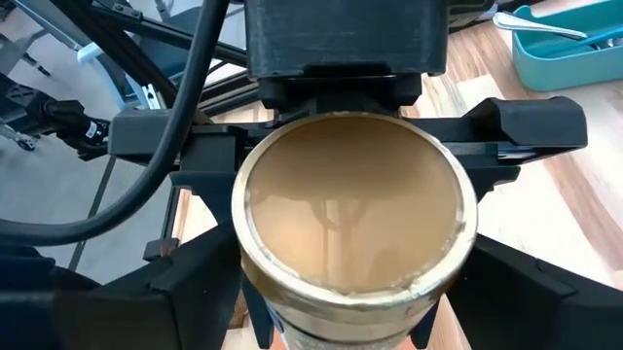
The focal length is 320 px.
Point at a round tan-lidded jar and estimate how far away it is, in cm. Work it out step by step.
Position in the image: (353, 198)
Edges: (236, 230), (475, 230)
Size in pixels = 475 - 236 = 239 px
Real size ≈ 5.5 cm
Depth = focal length * real size / size in pixels = 320 * 5.5 / 239 = 7.4 cm
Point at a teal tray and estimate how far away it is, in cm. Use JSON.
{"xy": [580, 66], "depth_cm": 33.6}
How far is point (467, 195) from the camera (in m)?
0.078
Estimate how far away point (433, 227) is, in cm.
7.3
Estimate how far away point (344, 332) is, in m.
0.073
